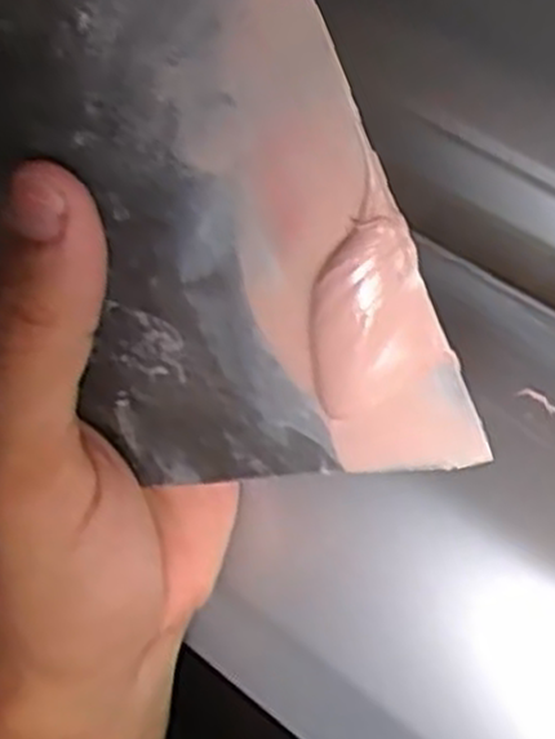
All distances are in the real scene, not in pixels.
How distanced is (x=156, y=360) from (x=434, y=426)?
0.063 m

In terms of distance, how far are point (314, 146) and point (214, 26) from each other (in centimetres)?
2.7

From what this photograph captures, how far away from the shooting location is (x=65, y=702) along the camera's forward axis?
247 millimetres

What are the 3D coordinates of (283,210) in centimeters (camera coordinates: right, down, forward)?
(0.1, -3.1, 19.1)

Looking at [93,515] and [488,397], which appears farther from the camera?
[488,397]

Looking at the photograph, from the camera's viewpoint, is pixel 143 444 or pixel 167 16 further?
pixel 143 444

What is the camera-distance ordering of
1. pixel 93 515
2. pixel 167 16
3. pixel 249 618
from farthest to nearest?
1. pixel 249 618
2. pixel 93 515
3. pixel 167 16

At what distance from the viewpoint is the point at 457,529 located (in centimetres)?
25.1

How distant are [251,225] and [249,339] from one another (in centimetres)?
2.6

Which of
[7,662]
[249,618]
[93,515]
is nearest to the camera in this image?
[93,515]

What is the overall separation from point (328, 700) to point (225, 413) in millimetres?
100

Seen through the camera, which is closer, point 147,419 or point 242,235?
point 242,235

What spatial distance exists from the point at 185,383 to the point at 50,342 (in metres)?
0.032

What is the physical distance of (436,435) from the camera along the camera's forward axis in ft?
0.666

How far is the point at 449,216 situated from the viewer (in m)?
0.322

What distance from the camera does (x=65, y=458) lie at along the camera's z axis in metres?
0.206

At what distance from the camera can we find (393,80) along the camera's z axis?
13.29 inches

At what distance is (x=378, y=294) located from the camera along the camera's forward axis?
19.0 centimetres

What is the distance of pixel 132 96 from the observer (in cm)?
19.3

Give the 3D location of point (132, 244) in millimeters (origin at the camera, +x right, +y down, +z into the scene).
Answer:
(-30, -26, 209)

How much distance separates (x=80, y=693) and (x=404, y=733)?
8.4 cm

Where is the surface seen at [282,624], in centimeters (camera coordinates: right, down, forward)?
(0.1, 7.1, 27.2)

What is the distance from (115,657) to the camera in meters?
0.237
